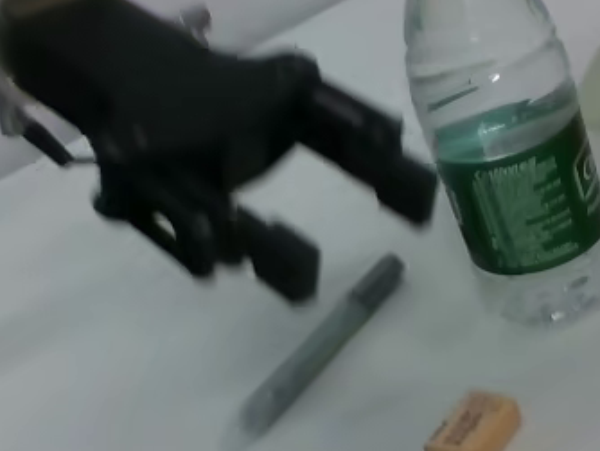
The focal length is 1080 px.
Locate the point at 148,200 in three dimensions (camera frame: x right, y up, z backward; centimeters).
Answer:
(-4.9, 0.8, -35.5)

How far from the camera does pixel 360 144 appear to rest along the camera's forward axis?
364 mm

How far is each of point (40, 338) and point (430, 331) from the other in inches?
9.60

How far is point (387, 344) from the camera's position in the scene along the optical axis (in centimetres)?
48.1

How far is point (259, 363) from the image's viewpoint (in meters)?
0.51

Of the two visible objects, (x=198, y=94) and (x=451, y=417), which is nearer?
(x=198, y=94)

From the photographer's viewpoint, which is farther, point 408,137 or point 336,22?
point 336,22

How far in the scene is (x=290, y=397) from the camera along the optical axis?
18.42 inches

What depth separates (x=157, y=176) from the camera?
0.35m

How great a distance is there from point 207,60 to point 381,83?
14.92 inches

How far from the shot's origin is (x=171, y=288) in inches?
23.70

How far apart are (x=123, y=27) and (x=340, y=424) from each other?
0.593 feet

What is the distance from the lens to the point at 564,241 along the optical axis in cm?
42.6

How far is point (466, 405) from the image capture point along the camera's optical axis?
40.9 cm

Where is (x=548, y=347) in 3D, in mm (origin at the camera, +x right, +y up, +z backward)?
(100, -49, -437)

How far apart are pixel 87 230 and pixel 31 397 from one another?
0.583ft

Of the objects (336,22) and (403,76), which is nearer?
(403,76)

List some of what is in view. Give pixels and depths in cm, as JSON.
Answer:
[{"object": "eraser", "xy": [473, 433], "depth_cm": 39.3}, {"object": "bottle", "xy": [502, 153], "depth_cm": 40.9}, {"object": "art knife", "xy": [317, 353], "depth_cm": 47.9}]
